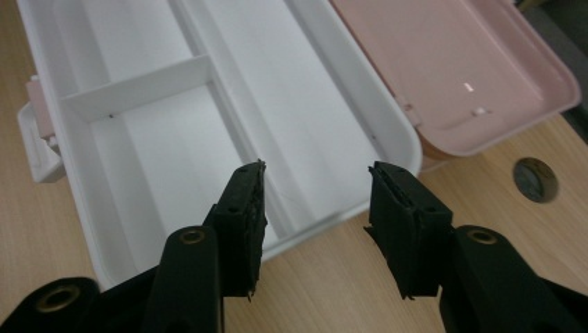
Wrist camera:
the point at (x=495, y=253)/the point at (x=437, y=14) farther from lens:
point at (x=437, y=14)
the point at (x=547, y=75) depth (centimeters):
22.8
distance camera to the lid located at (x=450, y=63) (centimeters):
23.2
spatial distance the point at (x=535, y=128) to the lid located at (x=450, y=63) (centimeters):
17.8
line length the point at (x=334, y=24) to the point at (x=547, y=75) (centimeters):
17.7
